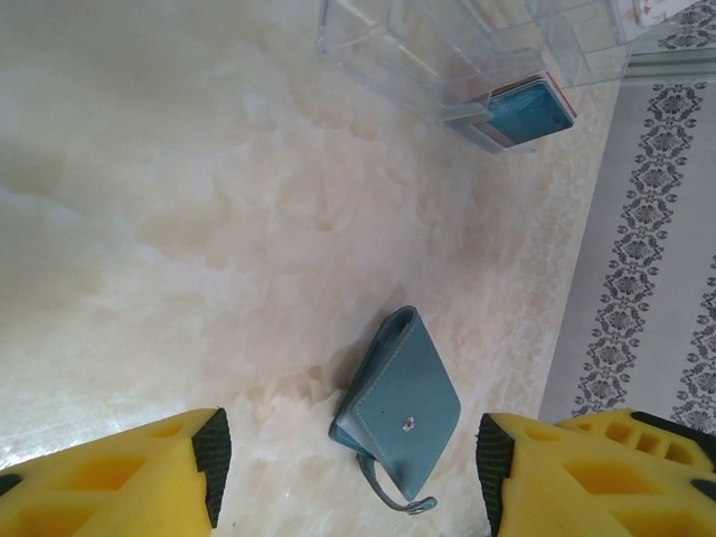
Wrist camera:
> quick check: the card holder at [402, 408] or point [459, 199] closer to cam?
The nearer one is the card holder at [402, 408].
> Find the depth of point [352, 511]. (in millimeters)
It's about 268mm away.
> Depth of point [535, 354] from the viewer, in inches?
About 23.0in from the camera.
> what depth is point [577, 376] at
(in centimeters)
Depth: 74.6cm.
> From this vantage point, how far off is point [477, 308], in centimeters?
Close to 36.8cm.
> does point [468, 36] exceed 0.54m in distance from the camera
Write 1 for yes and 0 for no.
0
